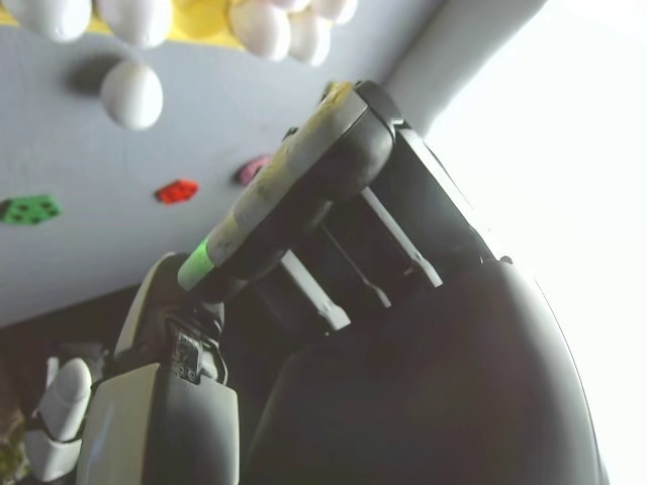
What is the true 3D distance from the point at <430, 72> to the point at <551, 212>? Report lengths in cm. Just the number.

23.2

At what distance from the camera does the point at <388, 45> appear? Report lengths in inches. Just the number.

15.5

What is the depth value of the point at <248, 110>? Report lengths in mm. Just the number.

369

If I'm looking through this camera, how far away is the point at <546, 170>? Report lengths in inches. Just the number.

15.4

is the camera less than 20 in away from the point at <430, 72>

yes

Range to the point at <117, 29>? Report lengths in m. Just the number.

0.177

